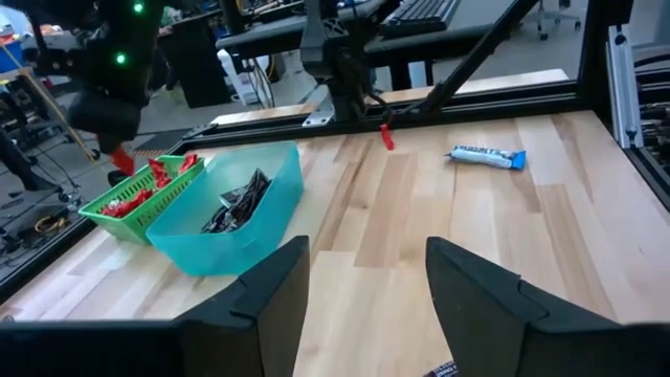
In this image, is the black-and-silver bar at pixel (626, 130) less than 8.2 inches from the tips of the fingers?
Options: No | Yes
No
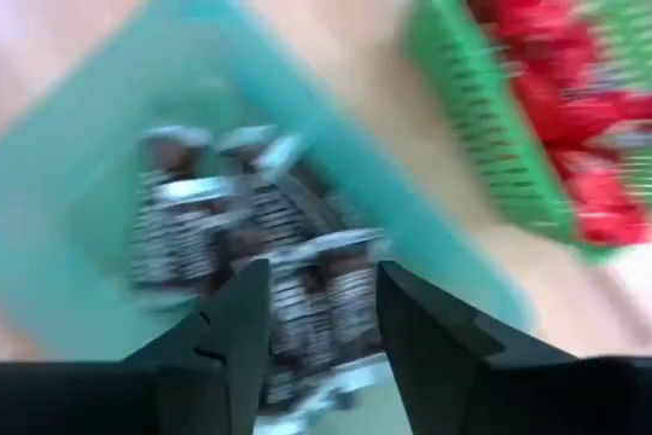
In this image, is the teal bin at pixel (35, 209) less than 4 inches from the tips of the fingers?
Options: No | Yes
No
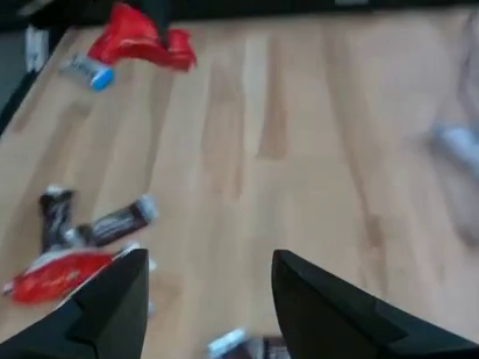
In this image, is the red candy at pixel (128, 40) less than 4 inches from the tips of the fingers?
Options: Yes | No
No
